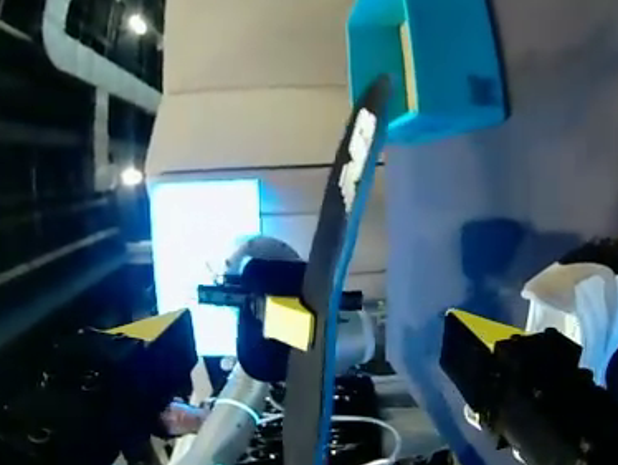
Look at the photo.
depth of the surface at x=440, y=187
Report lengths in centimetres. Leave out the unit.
64.7
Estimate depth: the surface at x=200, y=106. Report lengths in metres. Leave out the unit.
2.109
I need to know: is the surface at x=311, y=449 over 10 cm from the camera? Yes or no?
yes
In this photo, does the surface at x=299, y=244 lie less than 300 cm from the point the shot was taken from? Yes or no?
yes
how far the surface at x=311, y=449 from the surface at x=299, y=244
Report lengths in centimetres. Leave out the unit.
191.5
